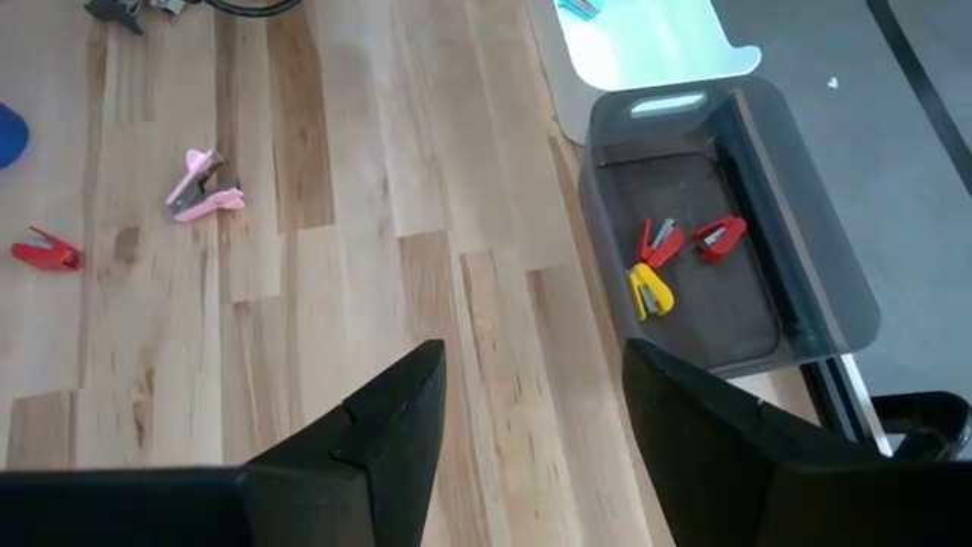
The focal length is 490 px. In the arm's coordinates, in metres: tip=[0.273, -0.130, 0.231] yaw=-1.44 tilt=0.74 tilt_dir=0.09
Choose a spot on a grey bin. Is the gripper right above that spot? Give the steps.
Grey bin: at (696, 158)
Spot straight below the gripper: (496, 430)
Offset right in the image ≈ 0.165 m
Offset up in the image ≈ 0.215 m
Image right, in the arm's axes = (cos(yaw), sin(yaw)) = (cos(-1.44), sin(-1.44)) = (0.130, -0.991)
Image up, in the arm's axes = (-sin(yaw), cos(yaw)) = (0.991, 0.130)
Move = offset right * image right + offset up * image up = 0.165 * (0.130, -0.991) + 0.215 * (0.991, 0.130) = (0.235, -0.136) m
Target = tip + move = (0.273, -0.130) + (0.235, -0.136) = (0.508, -0.266) m
Distance to move = sqrt(0.235^2 + (-0.136)^2) = 0.272 m
Lined up (within 0.02 m)? 0.272 >= 0.02, so no
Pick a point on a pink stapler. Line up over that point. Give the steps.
Pink stapler: at (190, 202)
Spot straight below the gripper: (496, 430)
Offset right in the image ≈ -0.228 m
Offset up in the image ≈ 0.158 m
Image right, in the arm's axes = (cos(yaw), sin(yaw)) = (cos(-1.44), sin(-1.44)) = (0.130, -0.991)
Image up, in the arm's axes = (-sin(yaw), cos(yaw)) = (0.991, 0.130)
Move = offset right * image right + offset up * image up = -0.228 * (0.130, -0.991) + 0.158 * (0.991, 0.130) = (0.127, 0.246) m
Target = tip + move = (0.273, -0.130) + (0.127, 0.246) = (0.400, 0.116) m
Distance to move = sqrt(0.127^2 + 0.246^2) = 0.277 m
Lined up already (within 0.02 m)? 0.277 >= 0.02, so no
